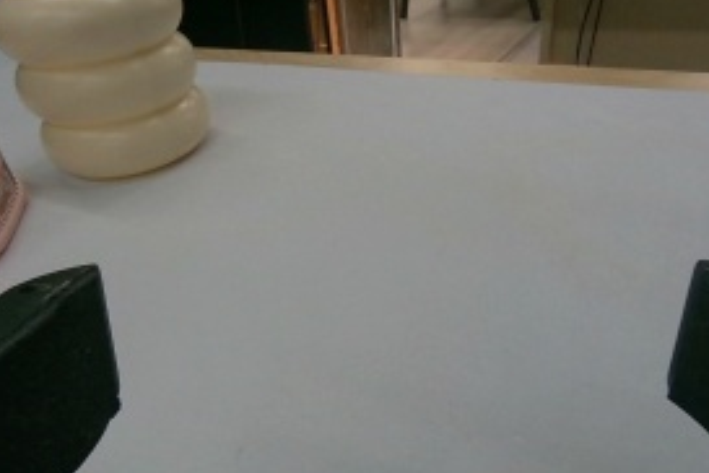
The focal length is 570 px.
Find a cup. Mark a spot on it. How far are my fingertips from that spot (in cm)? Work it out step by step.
Where the fingertips would meet: at (396, 326), depth ≈ 11.2 cm
Cup: at (105, 74), depth ≈ 29.8 cm
Ahead = object depth − fingertip depth = 29.8 − 11.2 = 18.6 cm
Right of the fingertips ≈ -14.0 cm
Down from the fingertips ≈ -12.3 cm
Distance = √(ahead² + right² + down²) = √(18.6² + (-14.0)² + (-12.3)²) = 26.3 cm
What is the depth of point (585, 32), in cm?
138.1
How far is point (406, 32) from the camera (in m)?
3.107
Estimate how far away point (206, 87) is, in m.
0.459
